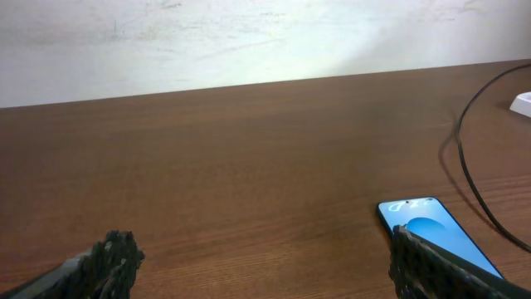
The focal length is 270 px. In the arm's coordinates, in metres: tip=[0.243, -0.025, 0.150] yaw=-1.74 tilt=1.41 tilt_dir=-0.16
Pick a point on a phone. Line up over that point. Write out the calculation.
Phone: pixel (421, 214)
Spot straight below the gripper: below the picture
Error right in the picture ≈ 0.169 m
Error up in the picture ≈ 0.143 m
Picture right, in the arm's axes = (cos(yaw), sin(yaw)) = (cos(-1.74), sin(-1.74)) = (-0.168, -0.986)
Picture up, in the arm's axes = (-sin(yaw), cos(yaw)) = (0.986, -0.168)
Move = error right × picture right + error up × picture up = 0.169 × (-0.168, -0.986) + 0.143 × (0.986, -0.168) = (0.113, -0.191) m
Goal = tip + move = (0.243, -0.025) + (0.113, -0.191) = (0.356, -0.216) m
Distance to move = √(0.113² + (-0.191)²) = 0.222 m
Lined up before the move (within 0.02 m)? 0.222 ≥ 0.02, so no
